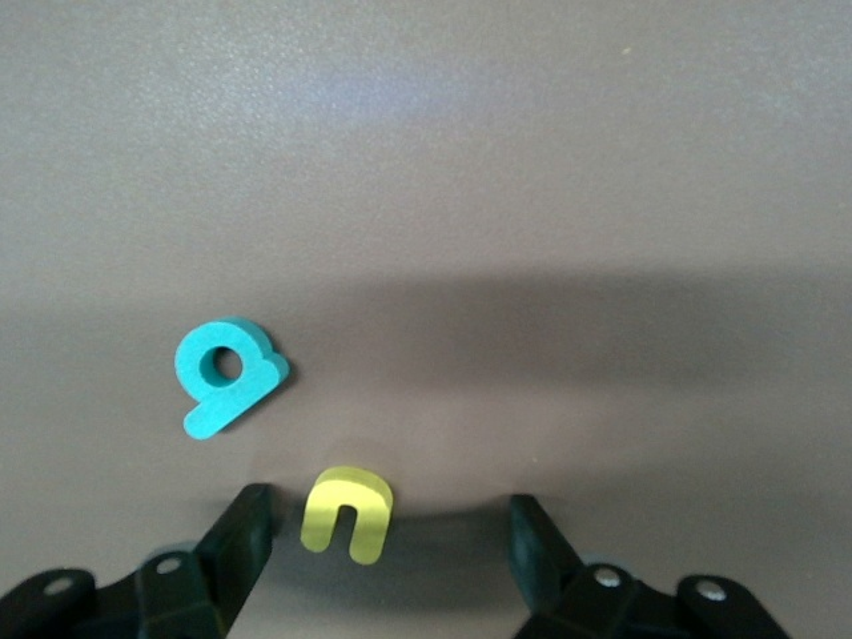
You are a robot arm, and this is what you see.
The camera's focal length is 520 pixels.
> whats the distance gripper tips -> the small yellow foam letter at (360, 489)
roughly 3.1 centimetres
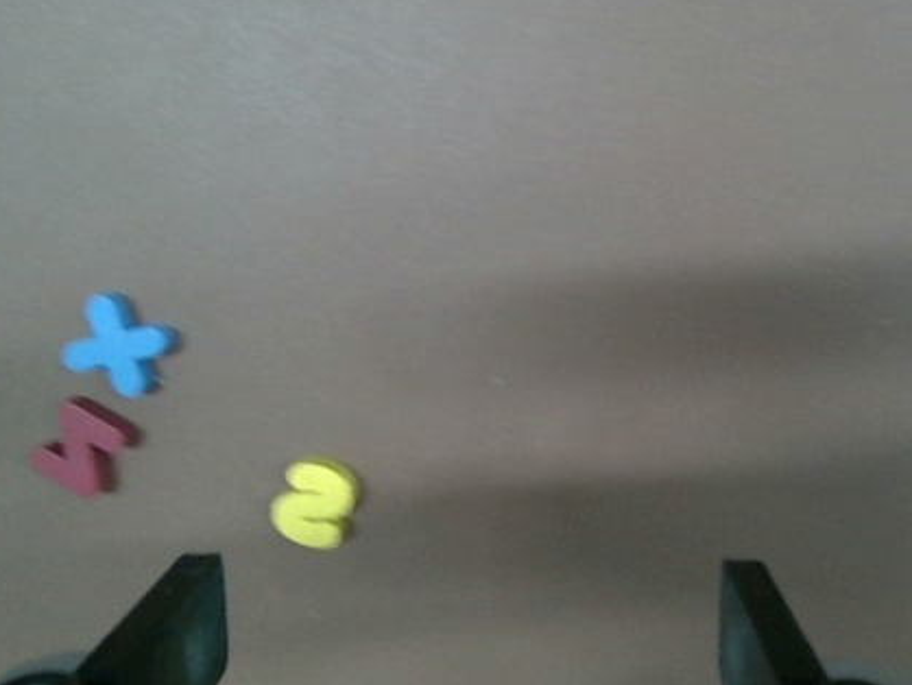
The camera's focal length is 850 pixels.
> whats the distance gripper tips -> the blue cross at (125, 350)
roughly 13.8 centimetres
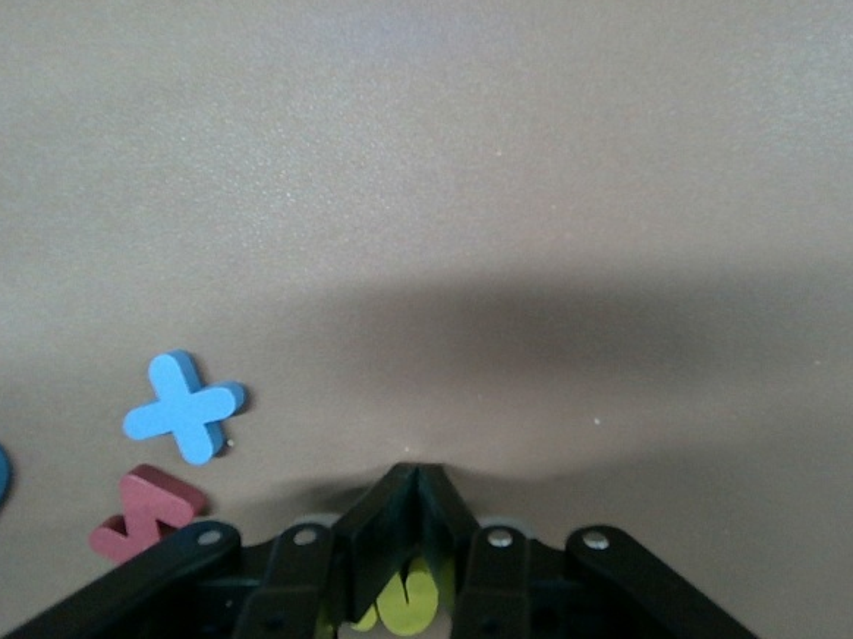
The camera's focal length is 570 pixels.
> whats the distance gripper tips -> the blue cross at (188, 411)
roughly 6.8 centimetres
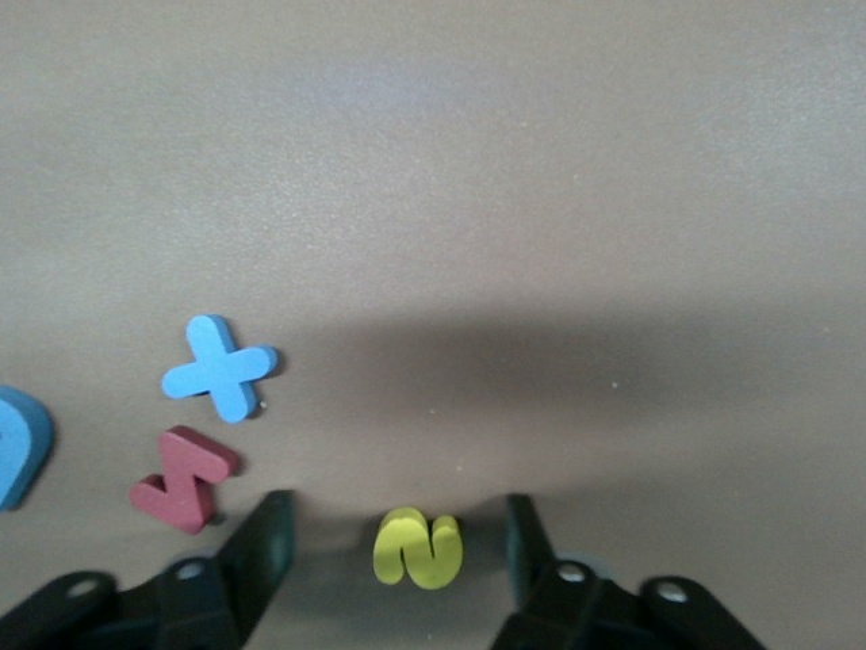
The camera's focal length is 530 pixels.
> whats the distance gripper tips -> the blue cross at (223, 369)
roughly 7.1 centimetres
